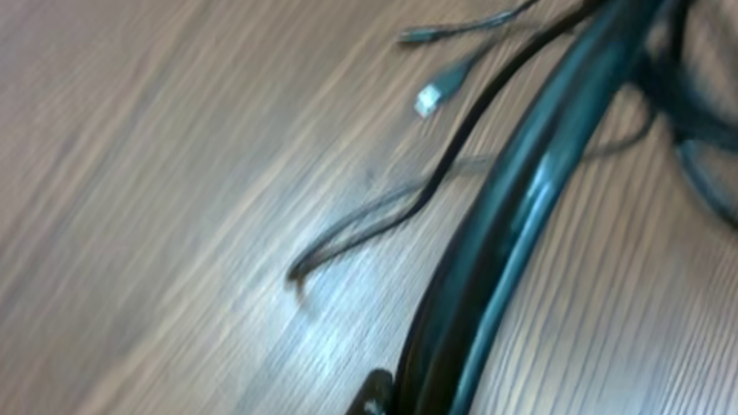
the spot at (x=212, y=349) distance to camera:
29.4 cm
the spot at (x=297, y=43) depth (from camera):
36.2 cm
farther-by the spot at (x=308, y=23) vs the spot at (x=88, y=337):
6.8 cm
